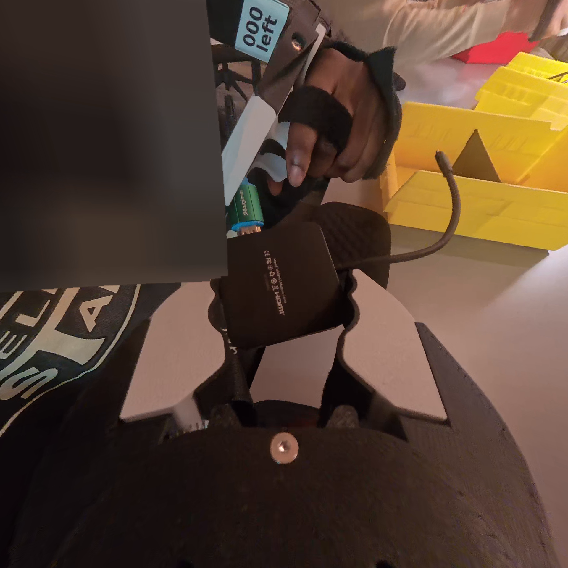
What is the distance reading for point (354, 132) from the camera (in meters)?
0.167

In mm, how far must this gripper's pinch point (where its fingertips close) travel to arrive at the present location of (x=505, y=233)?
417

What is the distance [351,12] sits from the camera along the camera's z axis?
630mm

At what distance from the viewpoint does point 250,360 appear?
0.876ft

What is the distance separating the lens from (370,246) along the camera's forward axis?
1.120 ft

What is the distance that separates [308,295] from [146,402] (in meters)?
0.082

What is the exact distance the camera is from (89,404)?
0.061 m

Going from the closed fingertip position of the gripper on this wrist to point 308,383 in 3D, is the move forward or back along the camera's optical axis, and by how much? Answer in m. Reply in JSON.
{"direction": "forward", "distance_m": 0.111}

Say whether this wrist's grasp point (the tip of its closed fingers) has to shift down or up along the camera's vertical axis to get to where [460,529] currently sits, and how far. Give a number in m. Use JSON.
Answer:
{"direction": "down", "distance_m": 0.049}

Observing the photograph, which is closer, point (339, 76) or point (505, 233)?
point (339, 76)

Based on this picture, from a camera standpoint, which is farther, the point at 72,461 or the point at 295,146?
the point at 295,146

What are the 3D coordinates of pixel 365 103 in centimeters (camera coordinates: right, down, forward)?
(5.5, -12.1, 16.0)

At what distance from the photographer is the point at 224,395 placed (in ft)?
0.241

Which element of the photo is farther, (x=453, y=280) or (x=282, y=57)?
(x=453, y=280)

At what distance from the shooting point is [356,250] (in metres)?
0.336

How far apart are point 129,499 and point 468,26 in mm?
802

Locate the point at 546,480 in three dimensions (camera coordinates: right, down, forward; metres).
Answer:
(0.243, 0.182, 0.221)

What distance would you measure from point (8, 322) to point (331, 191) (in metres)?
0.430

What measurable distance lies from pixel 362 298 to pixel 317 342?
19.1cm

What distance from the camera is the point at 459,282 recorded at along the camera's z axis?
0.340m

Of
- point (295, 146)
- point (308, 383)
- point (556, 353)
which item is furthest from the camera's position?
point (556, 353)

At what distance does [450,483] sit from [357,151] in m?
0.187

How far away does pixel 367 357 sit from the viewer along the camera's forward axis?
75 millimetres

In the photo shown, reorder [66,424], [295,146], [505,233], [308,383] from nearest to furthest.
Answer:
[66,424], [295,146], [308,383], [505,233]

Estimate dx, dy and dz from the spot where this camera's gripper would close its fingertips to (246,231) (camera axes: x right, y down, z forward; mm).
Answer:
(-22, -22, -5)

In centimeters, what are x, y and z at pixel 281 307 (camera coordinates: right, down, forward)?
(-0.1, 1.2, 12.1)

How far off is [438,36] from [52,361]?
821 millimetres
